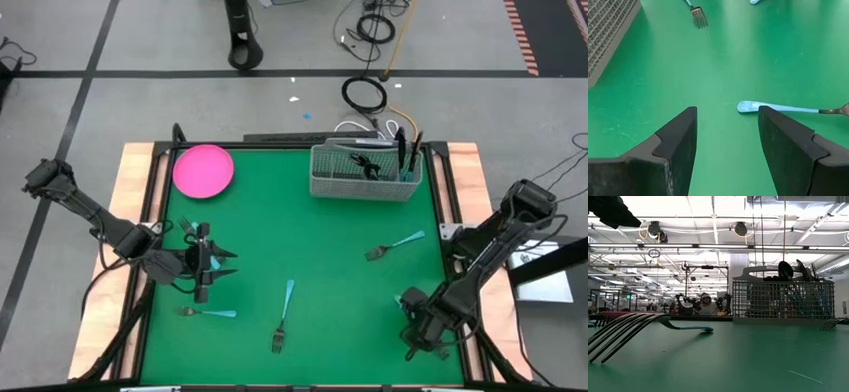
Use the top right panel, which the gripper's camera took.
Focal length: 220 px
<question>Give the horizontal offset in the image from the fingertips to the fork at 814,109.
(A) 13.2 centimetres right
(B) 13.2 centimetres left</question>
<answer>(A)</answer>
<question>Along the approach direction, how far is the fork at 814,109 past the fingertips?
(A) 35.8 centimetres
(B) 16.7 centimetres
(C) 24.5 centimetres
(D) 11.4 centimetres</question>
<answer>(B)</answer>
